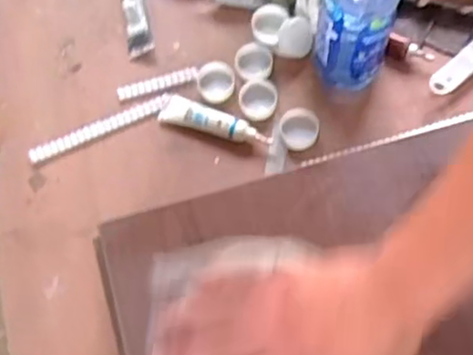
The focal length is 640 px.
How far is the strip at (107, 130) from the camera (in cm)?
62.1
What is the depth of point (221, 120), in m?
0.605
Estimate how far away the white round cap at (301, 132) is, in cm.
61.4
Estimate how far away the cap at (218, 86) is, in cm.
62.9
